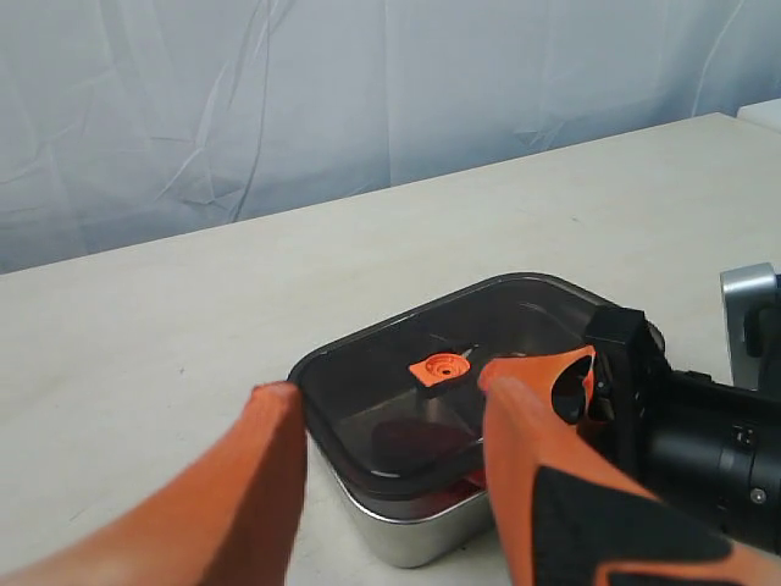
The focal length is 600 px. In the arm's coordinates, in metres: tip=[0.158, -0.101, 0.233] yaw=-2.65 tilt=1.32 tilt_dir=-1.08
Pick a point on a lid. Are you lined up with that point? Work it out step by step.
Lid: pixel (367, 391)
Going straight down, the gripper lands: below the picture
Offset right in the picture ≈ -0.010 m
Offset up in the picture ≈ 0.213 m
Picture right, in the arm's axes = (cos(yaw), sin(yaw)) = (cos(-2.65), sin(-2.65)) = (-0.882, -0.472)
Picture up, in the arm's axes = (-sin(yaw), cos(yaw)) = (0.472, -0.882)
Move = offset right × picture right + offset up × picture up = -0.010 × (-0.882, -0.472) + 0.213 × (0.472, -0.882) = (0.109, -0.183) m
Target = tip + move = (0.158, -0.101) + (0.109, -0.183) = (0.267, -0.284) m
Length of the move = √(0.109² + (-0.183)²) = 0.213 m
Lined up (within 0.02 m)? 0.213 ≥ 0.02, so no
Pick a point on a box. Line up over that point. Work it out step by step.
Box: pixel (415, 537)
Going straight down, the gripper lands: below the picture
Offset right in the picture ≈ 0.020 m
Offset up in the picture ≈ 0.106 m
Picture right, in the arm's axes = (cos(yaw), sin(yaw)) = (cos(-2.65), sin(-2.65)) = (-0.882, -0.472)
Picture up, in the arm's axes = (-sin(yaw), cos(yaw)) = (0.472, -0.882)
Move = offset right × picture right + offset up × picture up = 0.020 × (-0.882, -0.472) + 0.106 × (0.472, -0.882) = (0.032, -0.103) m
Target = tip + move = (0.158, -0.101) + (0.032, -0.103) = (0.190, -0.204) m
Length of the move = √(0.032² + (-0.103)²) = 0.108 m
Lined up before the move (within 0.02 m)? 0.108 ≥ 0.02, so no
